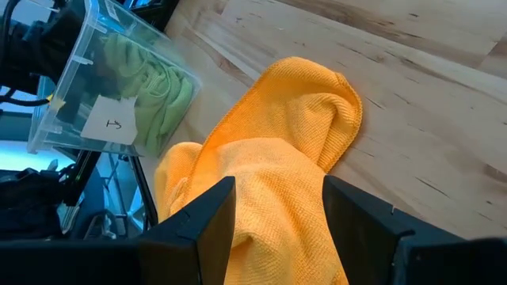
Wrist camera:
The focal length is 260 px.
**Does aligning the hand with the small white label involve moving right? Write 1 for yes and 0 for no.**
0

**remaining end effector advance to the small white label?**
Estimated 21.4 cm.

